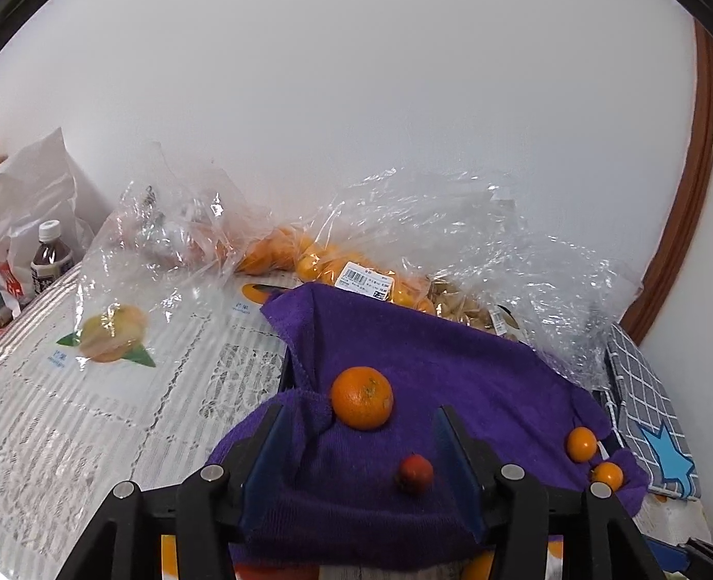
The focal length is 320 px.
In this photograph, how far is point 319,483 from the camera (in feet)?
0.489

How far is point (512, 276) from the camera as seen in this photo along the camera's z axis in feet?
1.230

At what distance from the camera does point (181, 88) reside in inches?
13.36

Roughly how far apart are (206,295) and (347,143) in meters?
0.275

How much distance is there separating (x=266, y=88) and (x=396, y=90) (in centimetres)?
17.5

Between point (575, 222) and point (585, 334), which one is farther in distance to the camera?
point (575, 222)

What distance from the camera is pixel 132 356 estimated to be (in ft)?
0.592

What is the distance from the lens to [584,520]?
0.045m

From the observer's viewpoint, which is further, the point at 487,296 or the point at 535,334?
the point at 487,296

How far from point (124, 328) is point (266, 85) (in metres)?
0.352

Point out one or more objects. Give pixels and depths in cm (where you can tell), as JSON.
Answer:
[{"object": "bench", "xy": [58, 410]}, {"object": "round orange mandarin", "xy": [362, 397], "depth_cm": 18.3}, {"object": "rumpled purple terry towel", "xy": [450, 385], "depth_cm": 27.1}, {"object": "dark capped bottle", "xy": [51, 258]}, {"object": "small dark red fruit", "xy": [415, 472], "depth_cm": 15.3}]

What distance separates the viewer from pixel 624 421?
272mm

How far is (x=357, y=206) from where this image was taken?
15.05 inches

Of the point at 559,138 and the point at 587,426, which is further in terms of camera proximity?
the point at 559,138

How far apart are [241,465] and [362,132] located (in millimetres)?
420

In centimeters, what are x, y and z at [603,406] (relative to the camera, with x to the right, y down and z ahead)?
(33.7, 14.6, 31.1)

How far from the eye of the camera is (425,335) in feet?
0.990

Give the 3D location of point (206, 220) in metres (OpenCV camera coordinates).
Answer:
(-0.140, -0.069, 0.271)
